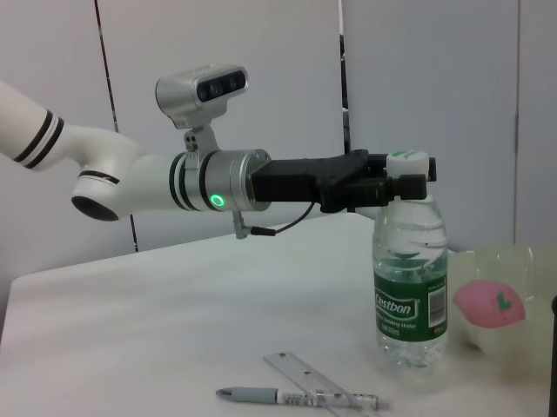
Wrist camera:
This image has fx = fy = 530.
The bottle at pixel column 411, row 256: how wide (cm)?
About 5.8 cm
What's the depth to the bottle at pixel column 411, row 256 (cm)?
About 41.9 cm
